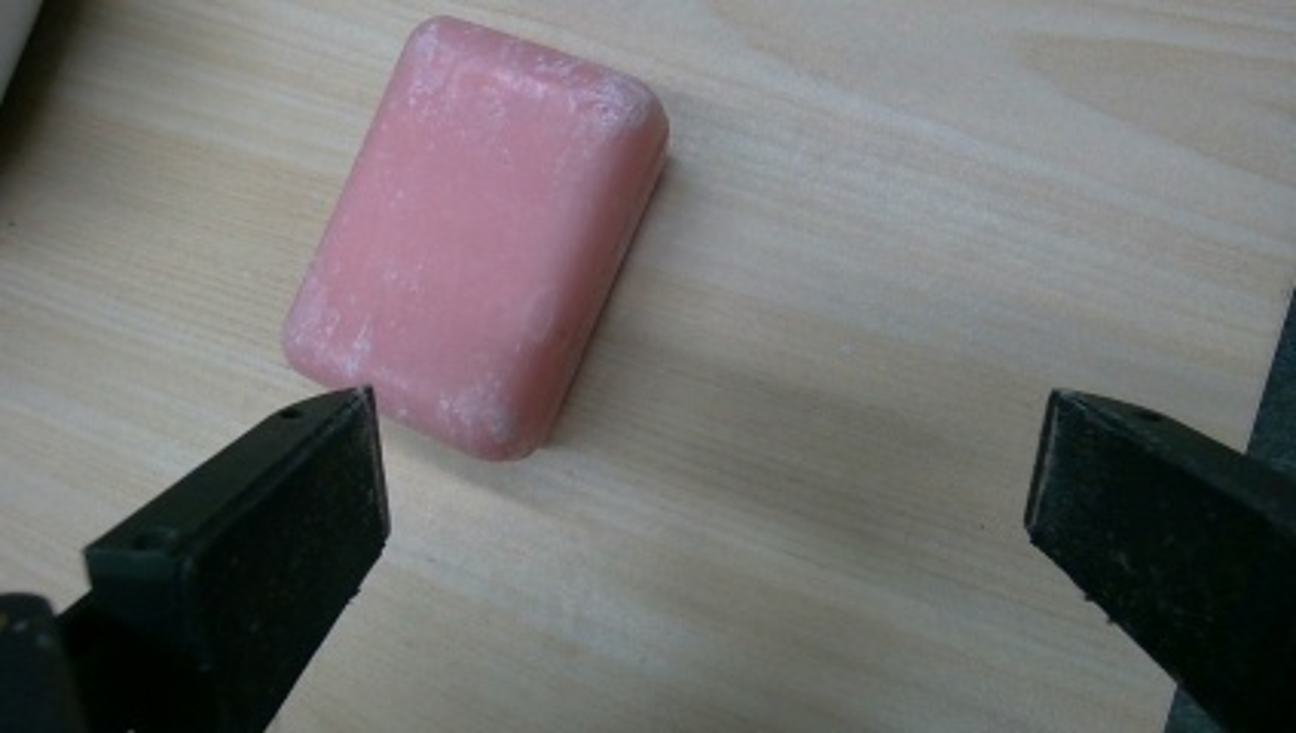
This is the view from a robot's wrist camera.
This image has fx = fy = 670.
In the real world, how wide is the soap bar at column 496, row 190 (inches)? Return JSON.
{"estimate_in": 2.1}
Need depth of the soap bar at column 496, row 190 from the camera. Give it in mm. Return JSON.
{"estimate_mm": 120}
